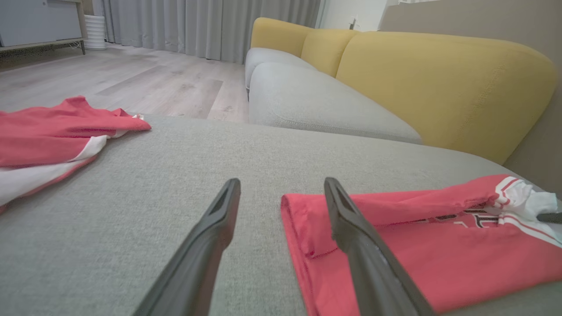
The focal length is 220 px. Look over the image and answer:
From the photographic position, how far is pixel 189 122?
0.371 metres

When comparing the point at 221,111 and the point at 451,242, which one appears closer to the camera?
the point at 451,242

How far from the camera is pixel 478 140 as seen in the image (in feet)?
2.220

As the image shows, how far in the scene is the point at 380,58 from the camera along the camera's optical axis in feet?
3.622

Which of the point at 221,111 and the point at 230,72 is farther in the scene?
the point at 230,72

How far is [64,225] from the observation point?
165 mm

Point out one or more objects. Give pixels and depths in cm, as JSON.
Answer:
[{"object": "yellow backrest", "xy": [439, 83], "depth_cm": 74.9}]

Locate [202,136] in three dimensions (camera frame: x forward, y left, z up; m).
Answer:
(0.330, 0.123, 0.048)

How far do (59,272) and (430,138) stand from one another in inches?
36.90

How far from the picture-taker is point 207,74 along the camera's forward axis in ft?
7.699

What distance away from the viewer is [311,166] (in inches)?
11.87

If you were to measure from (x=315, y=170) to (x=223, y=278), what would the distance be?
182 millimetres

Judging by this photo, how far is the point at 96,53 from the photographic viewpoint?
2281mm

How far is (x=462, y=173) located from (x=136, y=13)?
13.312 ft

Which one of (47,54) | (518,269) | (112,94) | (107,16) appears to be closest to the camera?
(518,269)

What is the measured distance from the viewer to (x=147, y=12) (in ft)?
9.475

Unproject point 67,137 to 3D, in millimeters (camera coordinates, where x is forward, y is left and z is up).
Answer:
(220, 229, 33)

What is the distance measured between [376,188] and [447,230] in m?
0.089
